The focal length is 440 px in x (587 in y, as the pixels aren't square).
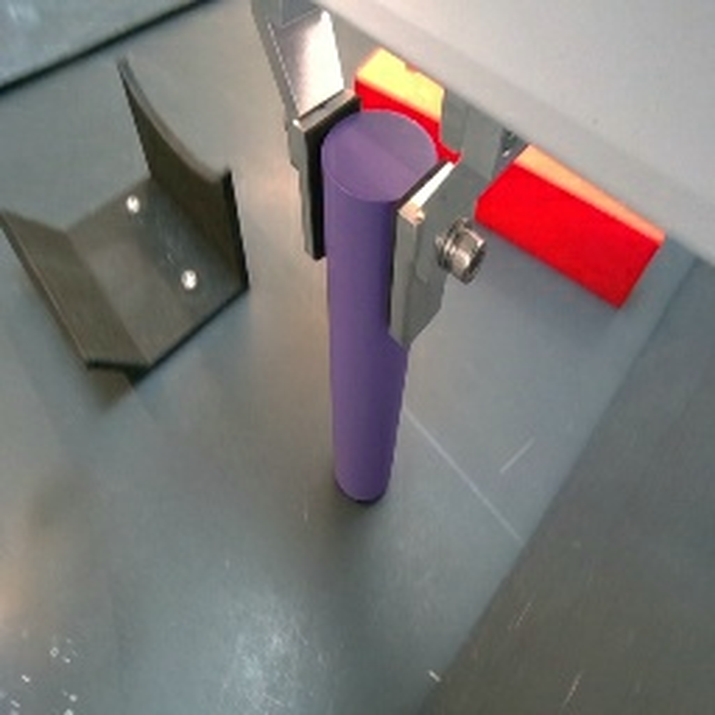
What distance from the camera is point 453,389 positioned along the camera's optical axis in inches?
10.73

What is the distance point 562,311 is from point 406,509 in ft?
0.523

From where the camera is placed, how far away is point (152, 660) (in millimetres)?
203

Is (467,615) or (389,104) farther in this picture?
(389,104)

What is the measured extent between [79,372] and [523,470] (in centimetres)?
27.2

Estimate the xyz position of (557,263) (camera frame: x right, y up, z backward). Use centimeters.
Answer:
(15.1, 5.1, -31.5)

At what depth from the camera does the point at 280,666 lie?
204 mm

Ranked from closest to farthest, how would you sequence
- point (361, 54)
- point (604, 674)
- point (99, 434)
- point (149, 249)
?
1. point (604, 674)
2. point (99, 434)
3. point (149, 249)
4. point (361, 54)

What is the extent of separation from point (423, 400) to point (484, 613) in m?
0.095

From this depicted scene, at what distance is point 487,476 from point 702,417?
0.353 ft

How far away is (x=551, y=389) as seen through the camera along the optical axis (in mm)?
275

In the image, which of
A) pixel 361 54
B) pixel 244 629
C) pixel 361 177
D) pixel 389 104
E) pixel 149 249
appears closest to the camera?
pixel 361 177

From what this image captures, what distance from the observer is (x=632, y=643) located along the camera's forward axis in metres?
0.163

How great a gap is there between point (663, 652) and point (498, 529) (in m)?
0.087

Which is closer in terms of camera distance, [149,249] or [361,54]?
[149,249]

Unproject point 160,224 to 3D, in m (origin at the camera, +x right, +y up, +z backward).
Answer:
(-0.137, 0.072, -0.315)

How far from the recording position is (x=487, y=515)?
23.9 centimetres

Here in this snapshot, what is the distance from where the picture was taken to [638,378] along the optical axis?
264mm

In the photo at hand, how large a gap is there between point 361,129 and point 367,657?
17.7cm

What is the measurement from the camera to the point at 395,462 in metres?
0.251

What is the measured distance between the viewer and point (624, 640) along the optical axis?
0.542ft

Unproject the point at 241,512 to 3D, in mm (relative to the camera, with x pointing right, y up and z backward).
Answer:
(-58, -63, -235)

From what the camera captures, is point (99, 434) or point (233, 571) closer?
point (233, 571)
